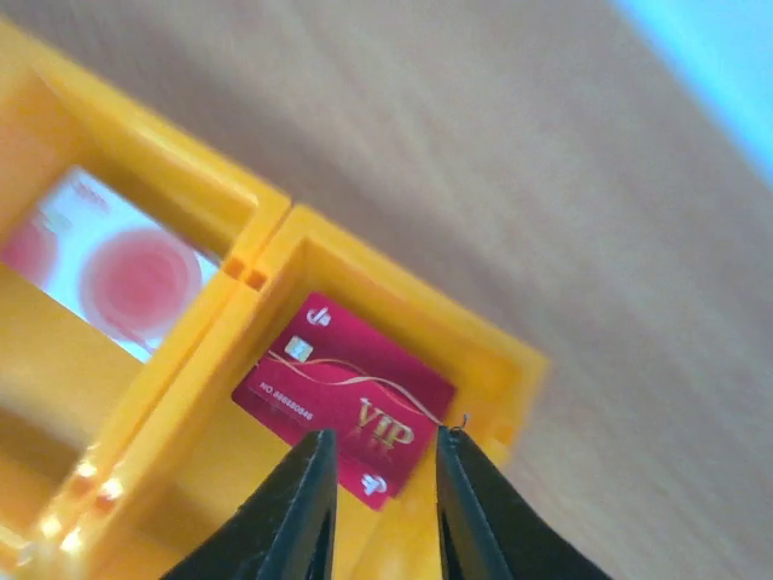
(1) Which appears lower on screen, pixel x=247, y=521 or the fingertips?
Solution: Pixel x=247, y=521
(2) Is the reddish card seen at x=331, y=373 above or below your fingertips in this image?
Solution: Above
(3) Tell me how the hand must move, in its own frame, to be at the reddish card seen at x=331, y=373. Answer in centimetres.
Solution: 2.5 left / 6.0 down / 10.9 forward
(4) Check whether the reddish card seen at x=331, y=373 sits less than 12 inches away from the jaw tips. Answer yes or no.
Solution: Yes
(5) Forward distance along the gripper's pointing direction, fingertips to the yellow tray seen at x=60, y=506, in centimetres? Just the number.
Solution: 3.3
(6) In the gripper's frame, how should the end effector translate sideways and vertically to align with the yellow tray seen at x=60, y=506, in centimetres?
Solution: 10.5 left / 5.8 down
